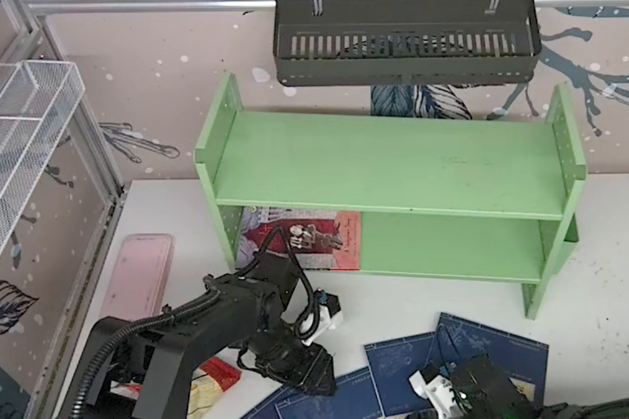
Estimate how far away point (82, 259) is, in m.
1.17
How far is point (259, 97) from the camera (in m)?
1.11
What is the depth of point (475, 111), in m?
1.16
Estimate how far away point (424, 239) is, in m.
0.98
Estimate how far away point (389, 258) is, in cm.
94.0
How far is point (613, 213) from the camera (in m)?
1.18
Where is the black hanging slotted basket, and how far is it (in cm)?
(319, 39), 95.3 cm
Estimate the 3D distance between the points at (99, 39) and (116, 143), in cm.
23.6
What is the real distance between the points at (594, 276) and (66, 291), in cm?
97.8
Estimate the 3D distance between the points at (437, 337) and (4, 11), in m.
0.85
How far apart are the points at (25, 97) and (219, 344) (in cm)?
57.7
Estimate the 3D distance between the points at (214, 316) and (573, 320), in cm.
65.4
